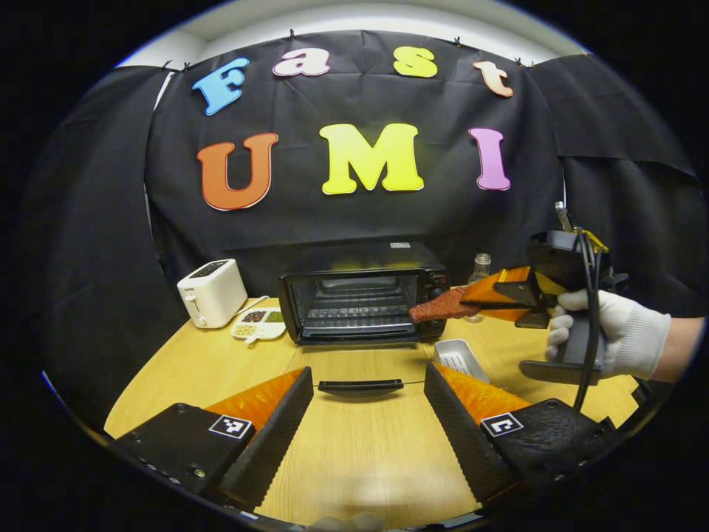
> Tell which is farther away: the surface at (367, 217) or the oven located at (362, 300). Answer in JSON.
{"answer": "surface at (367, 217)"}
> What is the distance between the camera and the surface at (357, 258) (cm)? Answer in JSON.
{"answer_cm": 48.5}
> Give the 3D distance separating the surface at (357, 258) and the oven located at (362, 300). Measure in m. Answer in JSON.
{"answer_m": 0.144}
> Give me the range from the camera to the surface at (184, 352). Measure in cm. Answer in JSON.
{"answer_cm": 42.5}
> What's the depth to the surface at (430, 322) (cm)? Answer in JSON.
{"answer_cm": 42.3}
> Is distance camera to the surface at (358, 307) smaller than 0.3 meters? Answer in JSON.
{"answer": false}
